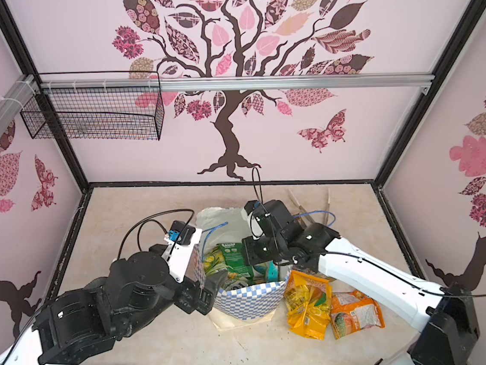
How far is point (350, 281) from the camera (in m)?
0.531
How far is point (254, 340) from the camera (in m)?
0.863
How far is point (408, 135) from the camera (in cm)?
107.3
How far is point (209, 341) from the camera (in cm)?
86.5
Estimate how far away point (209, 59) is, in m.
0.910
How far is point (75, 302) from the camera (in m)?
0.404
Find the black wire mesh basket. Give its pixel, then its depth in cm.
(101, 102), 95.7 cm
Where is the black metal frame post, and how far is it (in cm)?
(3, 9), 76.8 cm
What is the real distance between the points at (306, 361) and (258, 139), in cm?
74.1
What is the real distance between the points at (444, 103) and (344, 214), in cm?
45.2
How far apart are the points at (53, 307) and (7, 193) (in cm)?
58.2
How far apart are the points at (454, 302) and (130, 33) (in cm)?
94.0
